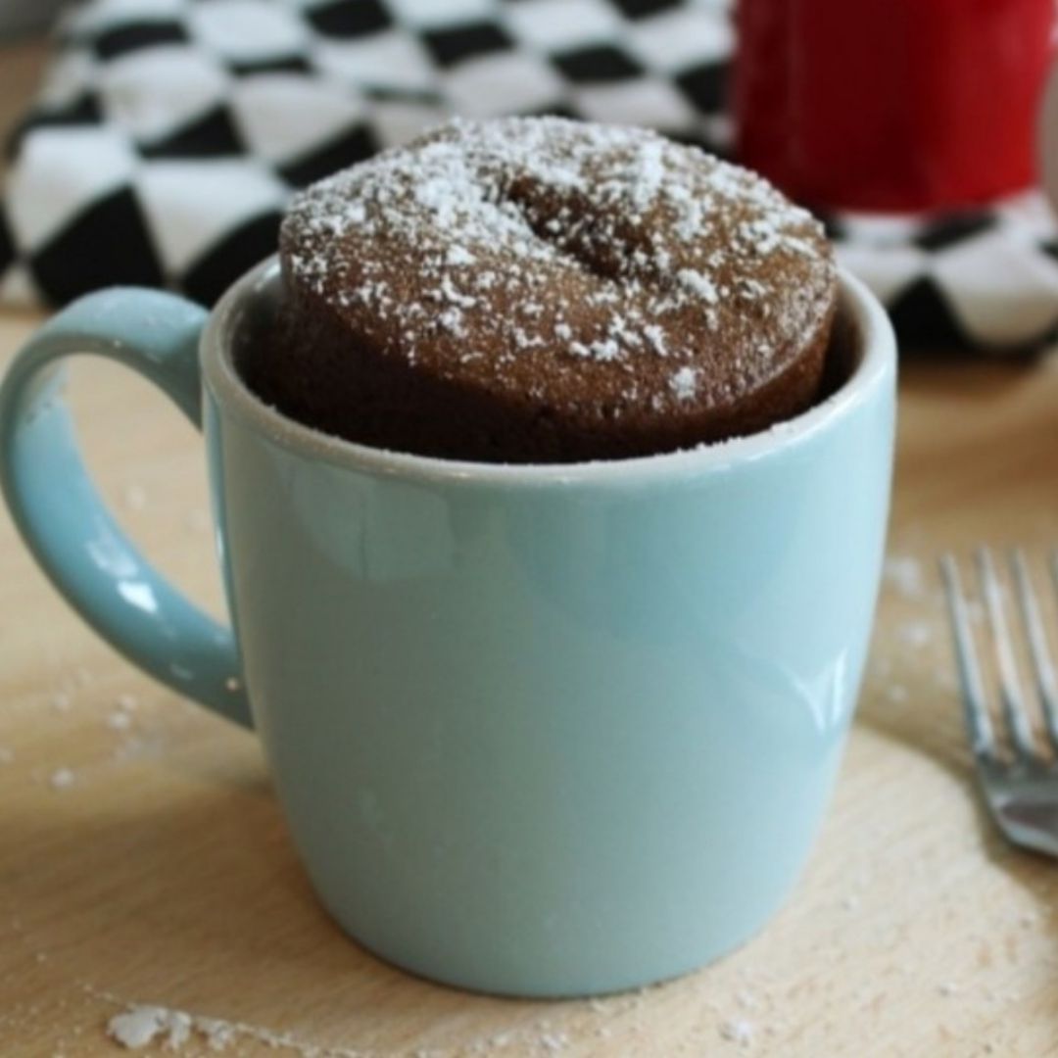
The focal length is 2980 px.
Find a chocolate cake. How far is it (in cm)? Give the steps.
Pixel: (546, 295)
Opposite edges: (283, 304), (834, 291)
Size in pixels = sqrt((834 - 283)^2 + (304 - 291)^2) = 551 px
True size: about 6.8 cm
Distance = focal length * true size / size in pixels = 2980 * 6.8 / 551 = 36.8 cm
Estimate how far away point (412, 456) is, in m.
0.356
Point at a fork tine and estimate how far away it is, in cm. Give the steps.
Pixel: (1005, 657)
Opposite edges: (982, 547), (1024, 756)
Size in pixels = sqrt((1024 - 982)^2 + (756 - 547)^2) = 213 px
True size: about 3.2 cm
Distance = focal length * true size / size in pixels = 2980 * 3.2 / 213 = 44.8 cm
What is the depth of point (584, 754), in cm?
36.9
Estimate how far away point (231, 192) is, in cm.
58.5
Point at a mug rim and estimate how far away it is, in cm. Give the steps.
Pixel: (558, 471)
Opposite edges: (220, 408), (860, 402)
Size in pixels = sqrt((860 - 220)^2 + (408 - 402)^2) = 640 px
True size: about 7.8 cm
Distance = focal length * true size / size in pixels = 2980 * 7.8 / 640 = 36.3 cm
